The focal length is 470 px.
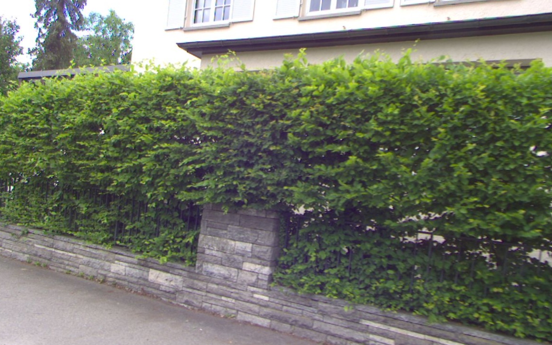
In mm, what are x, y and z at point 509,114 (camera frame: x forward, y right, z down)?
(4006, 1881, -446)

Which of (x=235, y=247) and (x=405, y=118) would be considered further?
(x=235, y=247)

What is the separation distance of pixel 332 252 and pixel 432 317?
121cm

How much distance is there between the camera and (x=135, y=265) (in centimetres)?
615

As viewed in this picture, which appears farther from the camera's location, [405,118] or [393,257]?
[393,257]

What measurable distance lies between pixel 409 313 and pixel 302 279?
4.01 feet

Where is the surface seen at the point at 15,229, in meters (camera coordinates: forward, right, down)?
(7.48, -4.32, 0.90)

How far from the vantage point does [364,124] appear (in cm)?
460

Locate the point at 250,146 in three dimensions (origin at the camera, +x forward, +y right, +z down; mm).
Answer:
(5345, -293, -281)

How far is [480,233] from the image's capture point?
4.12 metres

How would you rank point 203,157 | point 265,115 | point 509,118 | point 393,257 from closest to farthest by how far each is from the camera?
point 509,118
point 393,257
point 265,115
point 203,157

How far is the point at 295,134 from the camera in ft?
16.4

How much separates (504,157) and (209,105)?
120 inches

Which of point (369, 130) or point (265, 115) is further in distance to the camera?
point (265, 115)

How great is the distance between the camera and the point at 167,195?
598 centimetres

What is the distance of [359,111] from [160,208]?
119 inches

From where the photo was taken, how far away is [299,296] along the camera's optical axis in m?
5.06

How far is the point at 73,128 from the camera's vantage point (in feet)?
21.1

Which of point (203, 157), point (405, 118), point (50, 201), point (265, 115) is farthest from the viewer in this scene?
point (50, 201)

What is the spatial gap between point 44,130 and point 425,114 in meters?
5.45

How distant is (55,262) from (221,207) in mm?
3176

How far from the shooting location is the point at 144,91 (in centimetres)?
600

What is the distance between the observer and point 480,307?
441cm
